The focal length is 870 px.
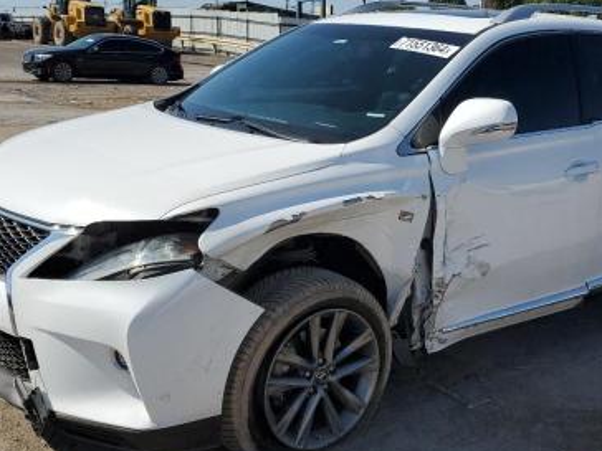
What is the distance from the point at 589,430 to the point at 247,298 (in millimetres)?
1803

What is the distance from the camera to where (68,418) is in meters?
3.04

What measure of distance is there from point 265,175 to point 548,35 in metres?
1.95

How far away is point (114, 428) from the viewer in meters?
2.98

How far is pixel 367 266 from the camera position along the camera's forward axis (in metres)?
3.63

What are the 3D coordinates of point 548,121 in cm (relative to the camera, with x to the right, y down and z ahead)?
(121, -51, 423)

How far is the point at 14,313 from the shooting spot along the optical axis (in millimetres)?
3085

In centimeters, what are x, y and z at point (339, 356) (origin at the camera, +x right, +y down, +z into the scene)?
(16, 53, 351)

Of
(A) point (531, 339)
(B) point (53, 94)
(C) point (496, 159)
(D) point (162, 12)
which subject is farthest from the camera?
(D) point (162, 12)

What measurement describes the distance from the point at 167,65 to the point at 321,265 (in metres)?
24.9

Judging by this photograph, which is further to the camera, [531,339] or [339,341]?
[531,339]

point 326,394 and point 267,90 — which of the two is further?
point 267,90

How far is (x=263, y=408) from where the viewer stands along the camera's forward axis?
3297 mm

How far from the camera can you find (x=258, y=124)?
3865 mm

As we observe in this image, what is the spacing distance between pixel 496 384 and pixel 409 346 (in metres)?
0.76

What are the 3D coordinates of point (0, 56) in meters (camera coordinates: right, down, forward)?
(-12.05, -6.78, 35.73)

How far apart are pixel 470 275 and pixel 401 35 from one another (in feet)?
4.18

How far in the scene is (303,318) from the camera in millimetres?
3284

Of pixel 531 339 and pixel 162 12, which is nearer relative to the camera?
pixel 531 339

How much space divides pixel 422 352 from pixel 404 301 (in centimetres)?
32

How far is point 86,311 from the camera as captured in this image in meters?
2.93

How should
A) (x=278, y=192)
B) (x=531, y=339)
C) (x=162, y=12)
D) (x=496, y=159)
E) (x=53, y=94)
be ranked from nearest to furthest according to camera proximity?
(x=278, y=192) → (x=496, y=159) → (x=531, y=339) → (x=53, y=94) → (x=162, y=12)

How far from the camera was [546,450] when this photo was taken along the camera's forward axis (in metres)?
3.69
